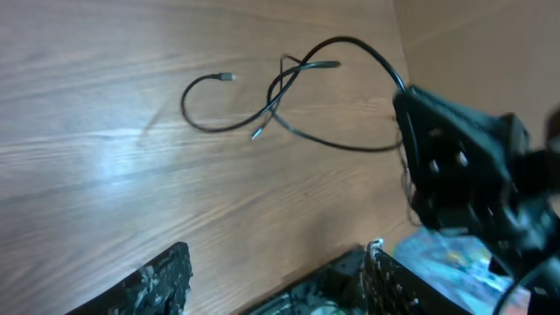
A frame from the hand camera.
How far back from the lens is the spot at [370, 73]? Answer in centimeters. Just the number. 83.5
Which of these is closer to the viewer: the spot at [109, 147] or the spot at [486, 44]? spot at [109, 147]
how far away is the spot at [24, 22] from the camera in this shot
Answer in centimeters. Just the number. 39.0
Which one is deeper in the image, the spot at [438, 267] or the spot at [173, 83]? spot at [438, 267]
